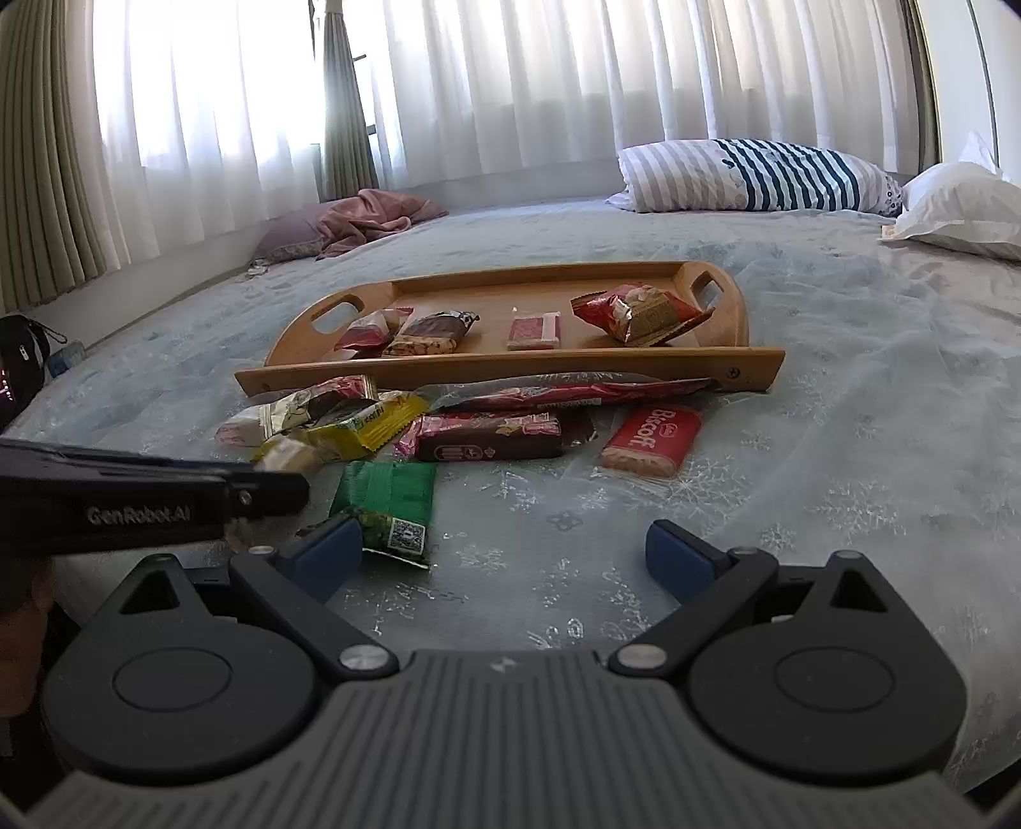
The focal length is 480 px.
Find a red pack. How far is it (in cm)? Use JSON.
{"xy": [654, 439], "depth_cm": 20.9}
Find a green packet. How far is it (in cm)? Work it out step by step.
Pixel: (388, 496)
Edge pixels: (330, 508), (430, 516)
Size in the image = √((430 - 330)² + (516 - 508)²) = 100 px
Real size ≈ 4.0 cm
Depth = focal length · real size / size in the image = 480 · 4.0 / 100 = 19.2 cm
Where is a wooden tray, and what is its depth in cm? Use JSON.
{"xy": [491, 289], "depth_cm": 49.4}
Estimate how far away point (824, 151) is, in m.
1.09
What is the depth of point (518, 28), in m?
1.36
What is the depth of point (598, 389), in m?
0.23
